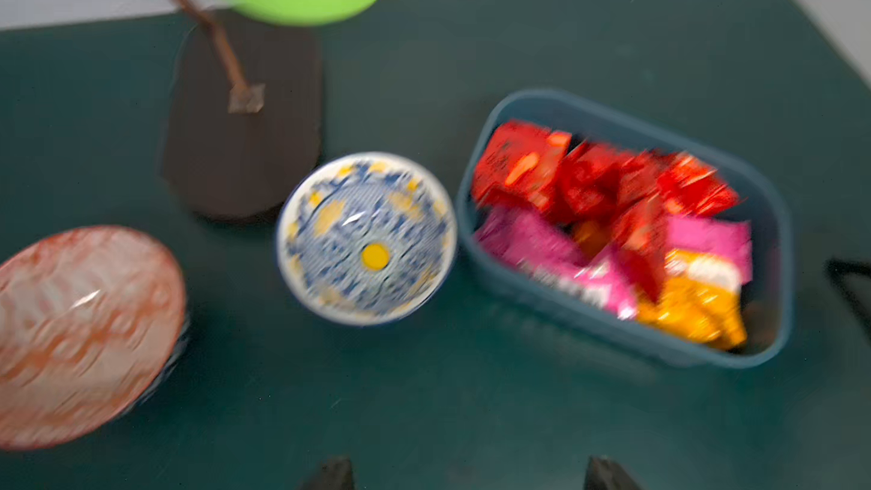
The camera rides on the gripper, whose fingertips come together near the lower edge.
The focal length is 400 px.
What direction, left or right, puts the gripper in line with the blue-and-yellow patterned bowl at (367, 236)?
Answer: Left.
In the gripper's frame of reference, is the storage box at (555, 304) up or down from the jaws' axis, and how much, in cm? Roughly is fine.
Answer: Down 7 cm.
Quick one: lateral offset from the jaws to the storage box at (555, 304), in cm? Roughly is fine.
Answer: Right 6 cm.
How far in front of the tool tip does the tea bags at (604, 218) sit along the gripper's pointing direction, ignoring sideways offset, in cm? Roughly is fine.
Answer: 24 cm.
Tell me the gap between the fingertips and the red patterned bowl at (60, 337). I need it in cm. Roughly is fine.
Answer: 31 cm.
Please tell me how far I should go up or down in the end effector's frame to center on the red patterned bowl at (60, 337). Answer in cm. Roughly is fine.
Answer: Down 7 cm.
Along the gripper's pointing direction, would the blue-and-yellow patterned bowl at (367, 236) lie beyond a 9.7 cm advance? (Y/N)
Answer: Y.
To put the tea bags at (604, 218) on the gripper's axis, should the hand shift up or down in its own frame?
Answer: Down.
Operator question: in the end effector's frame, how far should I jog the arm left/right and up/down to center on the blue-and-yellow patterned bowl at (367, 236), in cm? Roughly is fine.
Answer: Left 8 cm / down 4 cm.
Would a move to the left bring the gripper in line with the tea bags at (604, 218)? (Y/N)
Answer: N.
